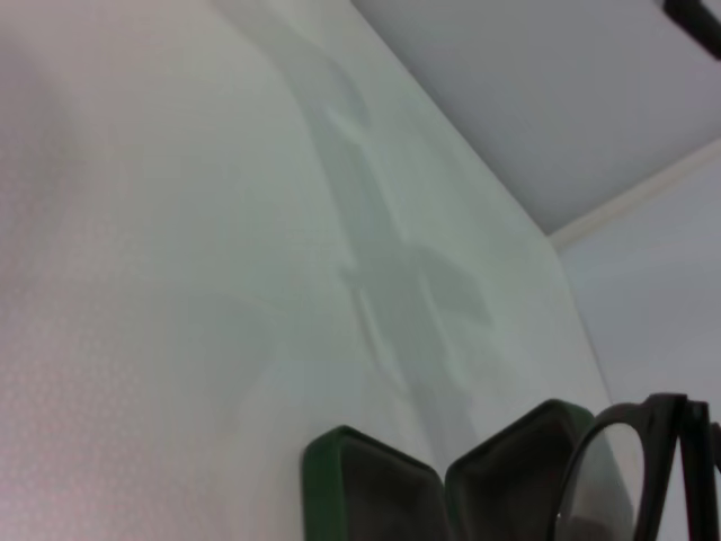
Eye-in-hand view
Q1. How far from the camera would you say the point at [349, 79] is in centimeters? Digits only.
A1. 46.1

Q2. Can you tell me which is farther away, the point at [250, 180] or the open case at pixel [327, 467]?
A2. point at [250, 180]

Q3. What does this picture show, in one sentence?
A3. It shows a tilted close view of a pale surface with black-framed glasses and an open dark green case near the bottom.

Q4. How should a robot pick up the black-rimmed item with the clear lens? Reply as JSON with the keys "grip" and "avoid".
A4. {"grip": "hold the black frame gently", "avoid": "pressing on or scratching the clear lens"}

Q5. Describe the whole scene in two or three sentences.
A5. A pale, smooth surface with soft shadows and reflections fills most of the tilted view, with plain light-coloured areas beyond its edge. At the bottom is a dark green object with two hollow, dark-lined halves, and black-framed glasses are beside it at the lower right.

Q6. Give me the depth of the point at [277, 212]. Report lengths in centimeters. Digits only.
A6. 28.7

